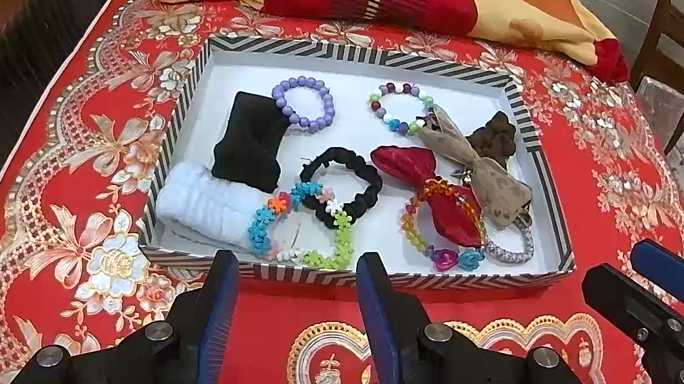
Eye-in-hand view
**Question:** From the camera's view, which side of the white fluffy scrunchie faces away from the burlap bow at pixel <503, 198>, left or right, so a sideways reach there won't hit the burlap bow at pixel <503, 198>?
**Answer:** left

**Question:** If the picture were mirrored horizontally, on which side of the dark red bow at pixel <412, 165> would the white fluffy scrunchie show up, right or left?
**Answer:** right

